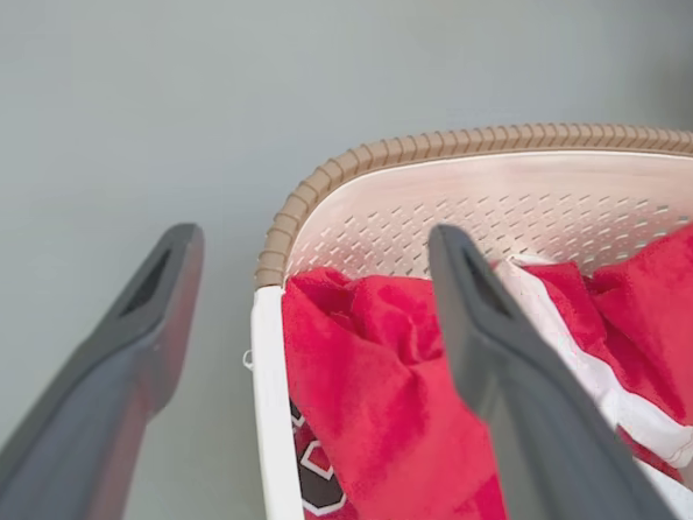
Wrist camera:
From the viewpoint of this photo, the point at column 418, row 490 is 0.241 m away.
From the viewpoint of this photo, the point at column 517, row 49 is 0.472 m away.
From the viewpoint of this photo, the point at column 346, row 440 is 0.241 m away.
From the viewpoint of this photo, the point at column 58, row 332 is 0.298 m away.
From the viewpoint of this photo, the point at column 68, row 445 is 0.065 m away.
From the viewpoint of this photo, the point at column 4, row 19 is 0.341 m away.
